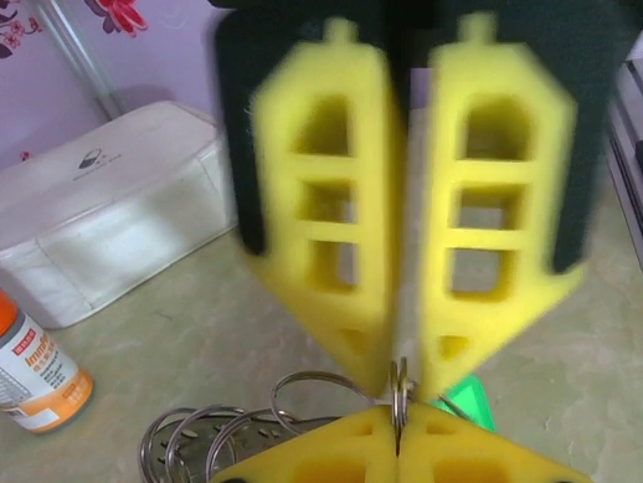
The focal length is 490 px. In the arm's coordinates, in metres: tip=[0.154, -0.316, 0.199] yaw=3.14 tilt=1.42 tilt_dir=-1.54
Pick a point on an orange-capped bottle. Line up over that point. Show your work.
Orange-capped bottle: at (42, 386)
Going straight down, the gripper lands at: (397, 399)
Offset right in the image ~ -0.294 m
Offset up in the image ~ 0.147 m
Image right, in the arm's axes = (cos(yaw), sin(yaw)) = (cos(3.14), sin(3.14)) = (-1.000, 0.002)
Image up, in the arm's axes = (-sin(yaw), cos(yaw)) = (-0.002, -1.000)
Move = offset right * image right + offset up * image up = -0.294 * (-1.000, 0.002) + 0.147 * (-0.002, -1.000) = (0.294, -0.148) m
New position = tip + move = (0.154, -0.316) + (0.294, -0.148) = (0.448, -0.464) m
Distance to move = sqrt(0.294**2 + (-0.148)**2) = 0.329 m
Lined up before moving (within 0.02 m)? 0.329 >= 0.02, so no
